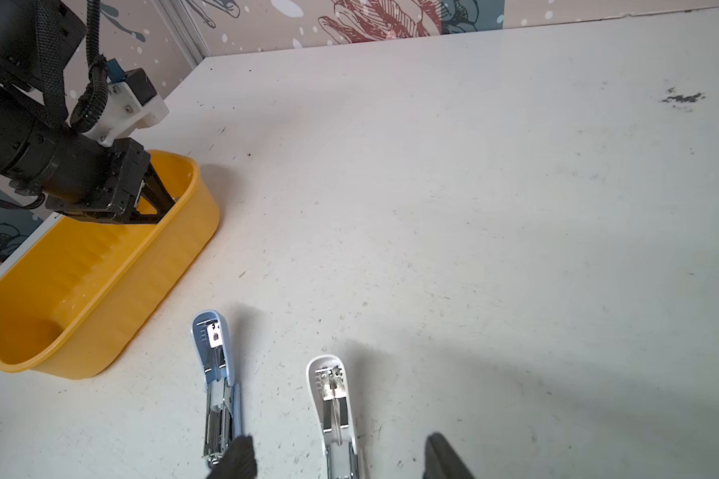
Align with the yellow tray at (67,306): left or right? Answer in a sentence.
Answer: To line up with the yellow tray, the gripper must shift left.
Still short of the yellow tray after the jaws advance 20 in straight ahead? Answer yes or no.
Answer: no
